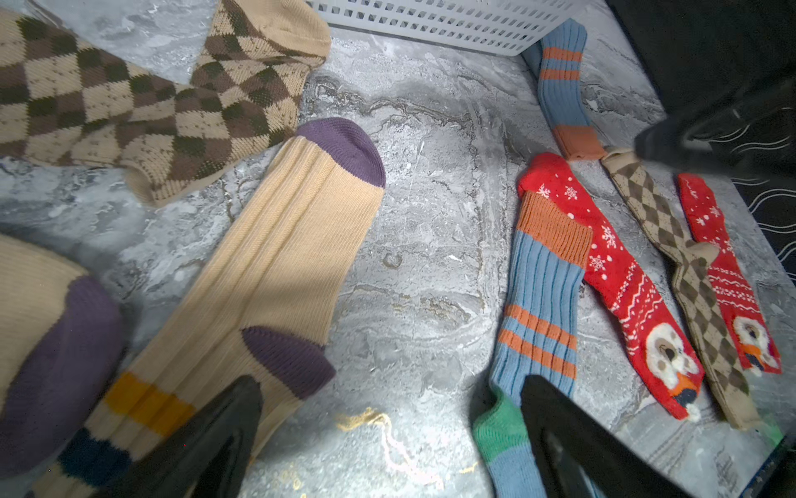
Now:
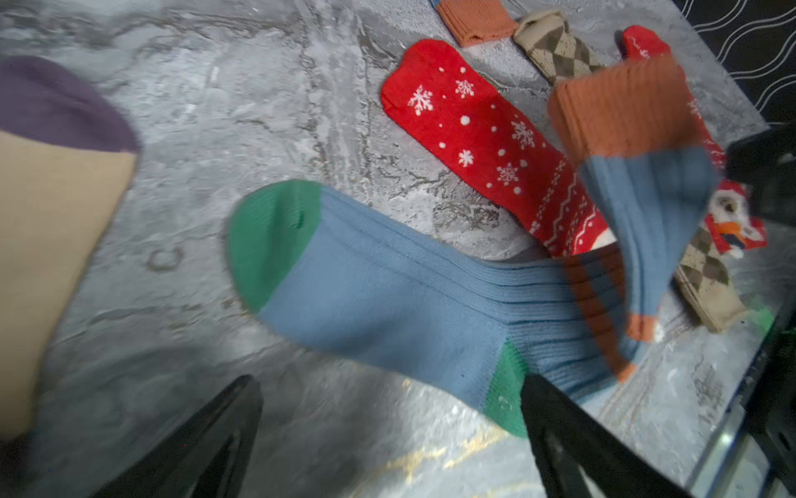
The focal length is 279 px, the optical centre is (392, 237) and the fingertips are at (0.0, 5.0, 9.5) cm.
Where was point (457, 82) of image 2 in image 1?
[566, 187]
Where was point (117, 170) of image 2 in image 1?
[376, 197]
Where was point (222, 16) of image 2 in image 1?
[427, 108]
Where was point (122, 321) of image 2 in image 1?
[369, 292]
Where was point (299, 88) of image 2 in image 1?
[468, 166]
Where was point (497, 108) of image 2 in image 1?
[591, 212]
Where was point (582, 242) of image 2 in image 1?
[643, 328]
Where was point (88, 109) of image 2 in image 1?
[363, 155]
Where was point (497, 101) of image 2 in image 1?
[591, 207]
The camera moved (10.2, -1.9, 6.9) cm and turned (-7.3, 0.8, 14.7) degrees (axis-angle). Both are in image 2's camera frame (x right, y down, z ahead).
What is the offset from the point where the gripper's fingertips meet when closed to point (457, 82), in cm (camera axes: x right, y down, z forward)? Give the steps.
Match in image 1: (566, 187)
Lens distortion: small
Corrected for the turn = (566, 187) rotated by (7.3, -0.8, -14.7) degrees = (544, 106)
Parallax in x = 544 - 457 = 87 px
Pixels from centre = 544 - 392 = 152 px
Depth = (focal length * move right - pixels from centre * move ahead) / parallax = (279 * 10.2 - 152 * 6.9) / 87 = (2845.8 - 1048.8) / 87 = 1797 / 87 = 20.7 cm
Right of the camera ≈ 4.8 cm
Down from the camera ≈ -10.8 cm
From the fingertips = (right, down, depth) - fingertips = (4.8, -10.8, 20.7) - (0.0, 5.0, 9.5) = (4.8, -15.8, 11.2) cm
Would the fingertips close on that exact spot? no
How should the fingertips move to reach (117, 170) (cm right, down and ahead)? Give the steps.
Match in image 1: (376, 197)
Lens distortion: small
Corrected for the turn = (376, 197) rotated by (7.3, -0.8, -14.7) degrees = (357, 166)
Parallax in x = 357 - 117 = 240 px
Pixels from centre = 357 - 392 = -35 px
Depth = (focal length * move right - pixels from centre * move ahead) / parallax = (279 * 10.2 - (-35) * 6.9) / 240 = (2845.8 - (-241.5)) / 240 = 3087.3 / 240 = 12.9 cm
Right of the camera ≈ -12.8 cm
Down from the camera ≈ -2.9 cm
From the fingertips = (right, down, depth) - fingertips = (-12.8, -2.9, 12.9) - (0.0, 5.0, 9.5) = (-12.8, -7.9, 3.4) cm
Would the fingertips close on that exact spot? no
